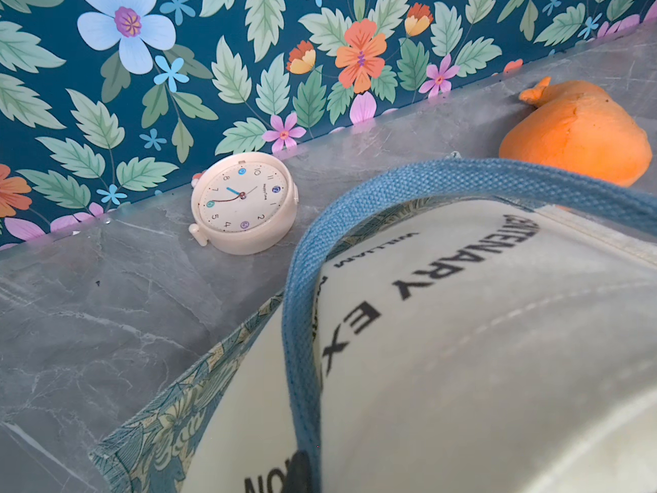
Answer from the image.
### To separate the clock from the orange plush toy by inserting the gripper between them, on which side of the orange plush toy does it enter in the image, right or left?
left

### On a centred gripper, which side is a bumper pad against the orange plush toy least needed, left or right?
left

